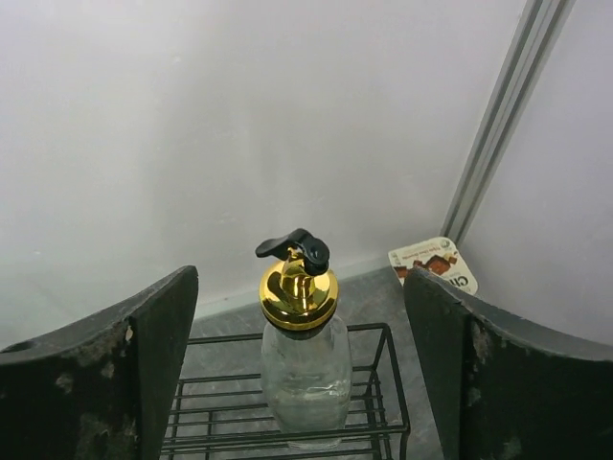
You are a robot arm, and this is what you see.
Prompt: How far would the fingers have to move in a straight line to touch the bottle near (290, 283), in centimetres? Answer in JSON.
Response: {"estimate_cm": 1.0}

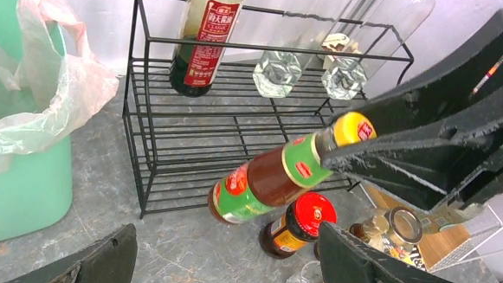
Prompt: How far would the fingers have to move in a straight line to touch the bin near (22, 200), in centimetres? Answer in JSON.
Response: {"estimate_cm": 32.1}

